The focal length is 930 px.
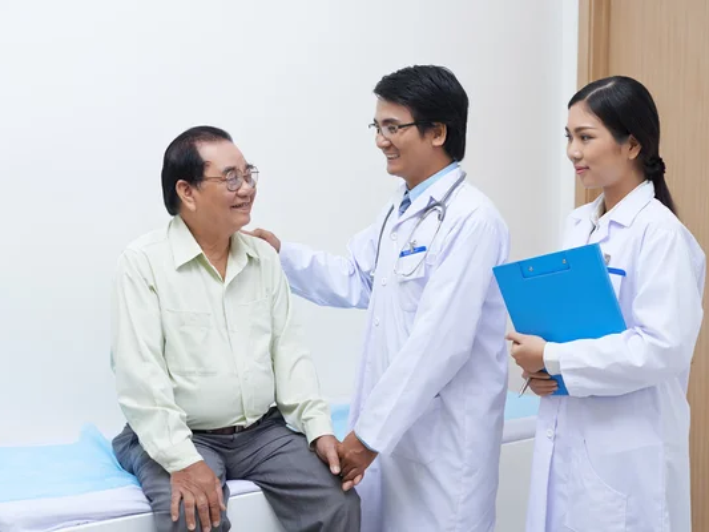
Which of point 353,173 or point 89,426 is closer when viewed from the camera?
point 89,426

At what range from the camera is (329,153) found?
3.02 meters

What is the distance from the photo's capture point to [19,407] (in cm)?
247

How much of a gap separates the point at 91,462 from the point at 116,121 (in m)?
0.95

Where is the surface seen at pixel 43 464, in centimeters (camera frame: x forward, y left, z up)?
(217, 73, -46)

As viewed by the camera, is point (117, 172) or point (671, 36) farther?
point (671, 36)

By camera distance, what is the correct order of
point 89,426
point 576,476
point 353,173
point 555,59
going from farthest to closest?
point 555,59, point 353,173, point 89,426, point 576,476

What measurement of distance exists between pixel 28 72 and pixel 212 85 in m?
0.53

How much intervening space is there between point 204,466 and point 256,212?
112 cm

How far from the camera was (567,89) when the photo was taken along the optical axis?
144 inches

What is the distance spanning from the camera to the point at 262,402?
2.11 metres

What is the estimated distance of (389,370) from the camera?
2050mm

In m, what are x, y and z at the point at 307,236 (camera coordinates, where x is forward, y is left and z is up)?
(2.98, 0.15, 0.10)

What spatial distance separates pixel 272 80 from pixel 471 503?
4.76 feet

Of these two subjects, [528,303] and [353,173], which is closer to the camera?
[528,303]

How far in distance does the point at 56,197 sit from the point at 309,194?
814 mm

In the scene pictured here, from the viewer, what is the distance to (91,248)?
8.41 feet

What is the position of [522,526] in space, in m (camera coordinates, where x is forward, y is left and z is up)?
(2.66, -0.48, -0.74)

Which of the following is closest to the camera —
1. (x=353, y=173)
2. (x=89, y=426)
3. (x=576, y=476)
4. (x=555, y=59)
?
(x=576, y=476)

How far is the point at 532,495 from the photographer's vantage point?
1998 mm

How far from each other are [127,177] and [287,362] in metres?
0.80

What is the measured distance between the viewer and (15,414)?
247 centimetres

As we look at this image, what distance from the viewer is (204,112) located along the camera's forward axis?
8.96 feet
